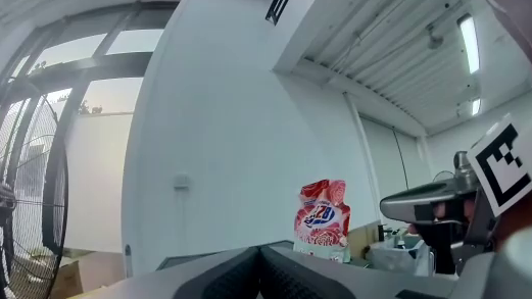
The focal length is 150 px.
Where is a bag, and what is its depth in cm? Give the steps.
Position in the image: (325, 220)
Opposite edges: (294, 220), (350, 221)
Span in pixels = sqrt((350 - 294)**2 + (221 - 220)**2) = 56 px
True span ~ 17.7 cm
Distance from the camera = focal length * true span / span in pixels = 150 * 17.7 / 56 = 47.4 cm
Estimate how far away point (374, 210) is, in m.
1.62
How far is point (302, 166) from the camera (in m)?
1.33
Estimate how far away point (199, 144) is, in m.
1.05
